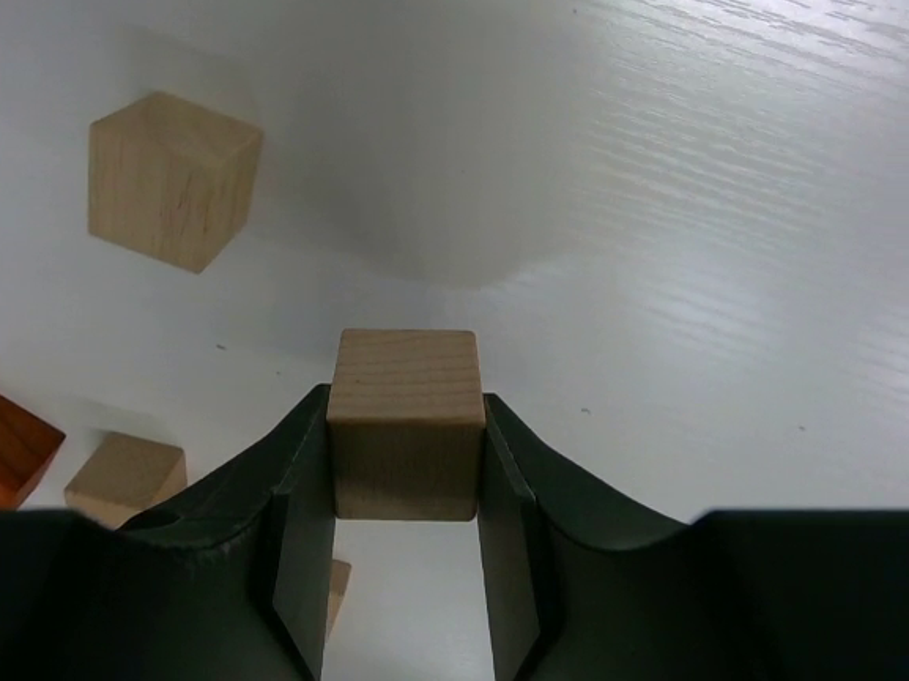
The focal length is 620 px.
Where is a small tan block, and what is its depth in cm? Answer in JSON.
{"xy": [407, 409], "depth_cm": 11.8}
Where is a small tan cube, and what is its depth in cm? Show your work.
Position in the image: (172, 161)
Edges: (90, 150), (248, 208)
Span in pixels = sqrt((248 - 90)**2 + (208 - 150)**2) = 168 px
Actual span ~ 4.0 cm
Distance = focal length * actual span / span in pixels = 620 * 4.0 / 168 = 14.8 cm
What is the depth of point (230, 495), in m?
0.081
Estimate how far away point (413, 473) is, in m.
0.123
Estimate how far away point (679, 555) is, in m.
0.041
